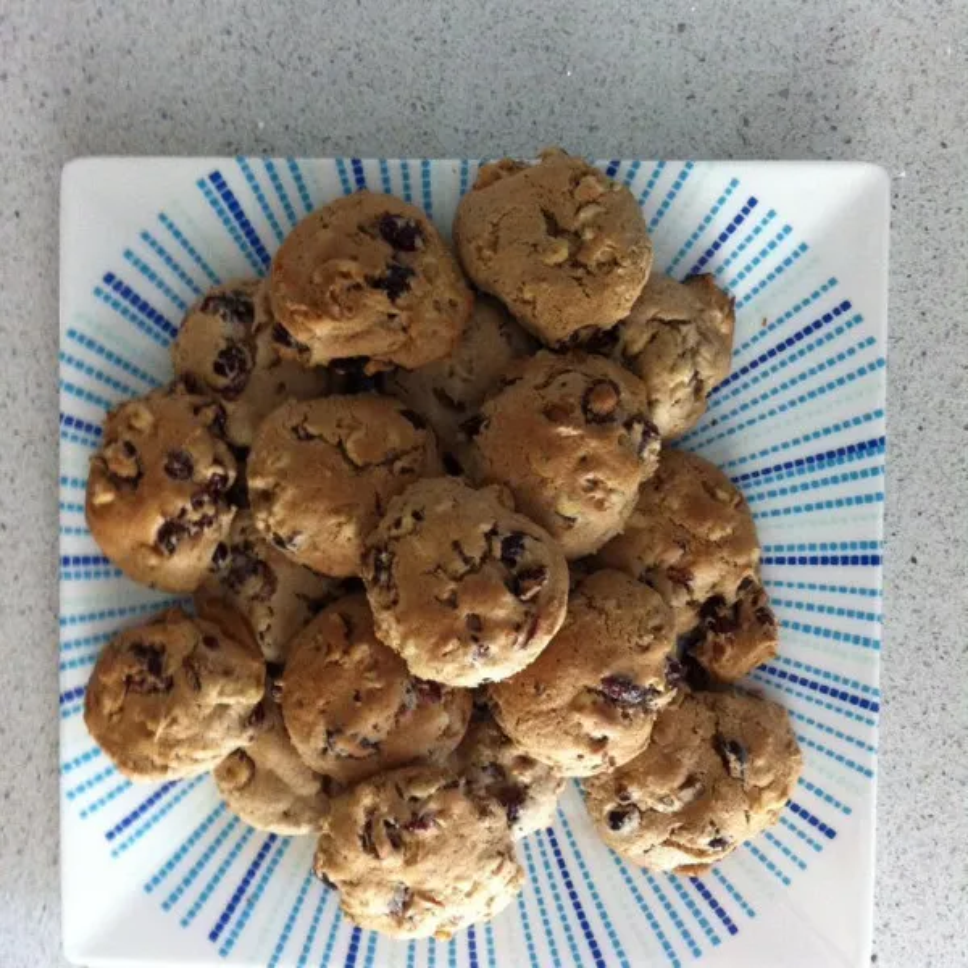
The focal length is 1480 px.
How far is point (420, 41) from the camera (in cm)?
50.7
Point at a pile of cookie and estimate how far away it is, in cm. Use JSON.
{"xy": [447, 550], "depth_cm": 41.3}
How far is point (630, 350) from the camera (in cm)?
45.1
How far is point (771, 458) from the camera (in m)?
0.477
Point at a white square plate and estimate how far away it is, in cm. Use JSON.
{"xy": [751, 429], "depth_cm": 47.8}
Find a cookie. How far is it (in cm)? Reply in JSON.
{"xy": [699, 783], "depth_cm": 46.1}
